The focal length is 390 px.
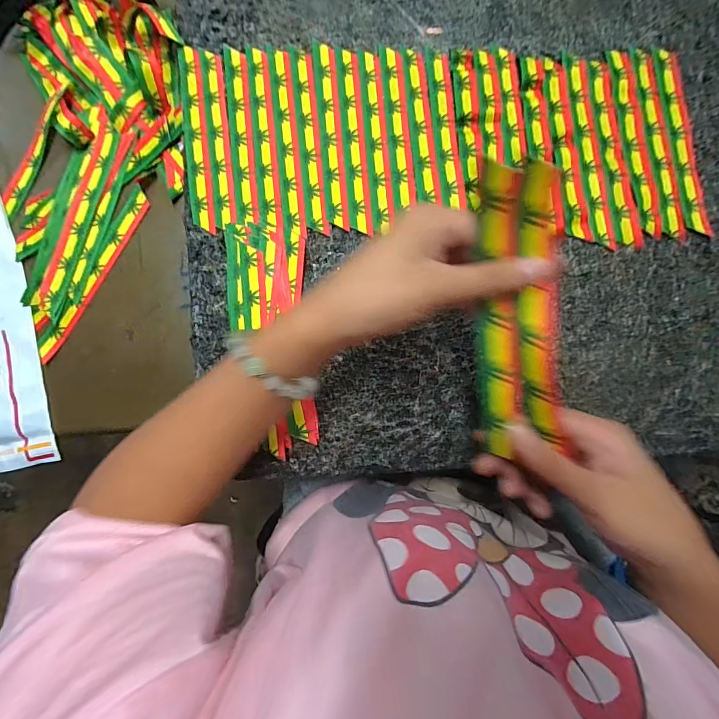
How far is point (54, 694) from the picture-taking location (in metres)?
0.15

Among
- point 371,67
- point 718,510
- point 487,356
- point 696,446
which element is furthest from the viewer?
point 718,510

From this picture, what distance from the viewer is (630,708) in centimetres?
17.7

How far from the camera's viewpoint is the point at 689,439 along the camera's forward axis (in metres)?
0.32

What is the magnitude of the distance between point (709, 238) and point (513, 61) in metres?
0.23

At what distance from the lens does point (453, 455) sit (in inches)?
12.74

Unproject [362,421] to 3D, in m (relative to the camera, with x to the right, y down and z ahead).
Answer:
(0.002, 0.052, 0.326)

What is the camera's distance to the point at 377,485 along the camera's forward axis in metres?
0.35

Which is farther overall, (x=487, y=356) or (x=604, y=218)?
(x=604, y=218)

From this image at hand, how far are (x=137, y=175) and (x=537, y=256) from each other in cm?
35.6

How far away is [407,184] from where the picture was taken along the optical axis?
1.113ft

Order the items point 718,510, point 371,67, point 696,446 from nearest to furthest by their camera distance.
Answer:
point 696,446, point 371,67, point 718,510

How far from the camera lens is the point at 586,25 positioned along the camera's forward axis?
0.35 meters

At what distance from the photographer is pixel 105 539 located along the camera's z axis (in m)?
0.22

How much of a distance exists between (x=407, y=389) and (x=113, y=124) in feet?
1.18

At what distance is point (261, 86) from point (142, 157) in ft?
0.42

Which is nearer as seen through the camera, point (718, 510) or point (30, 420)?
point (30, 420)

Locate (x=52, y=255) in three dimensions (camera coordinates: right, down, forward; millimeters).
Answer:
(-277, -94, 351)

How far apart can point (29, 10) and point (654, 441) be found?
68.9 cm

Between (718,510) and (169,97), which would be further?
(718,510)

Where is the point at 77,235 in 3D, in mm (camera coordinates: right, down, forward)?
(-255, -112, 352)

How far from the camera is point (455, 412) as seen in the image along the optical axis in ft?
1.07

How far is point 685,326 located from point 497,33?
0.31 meters
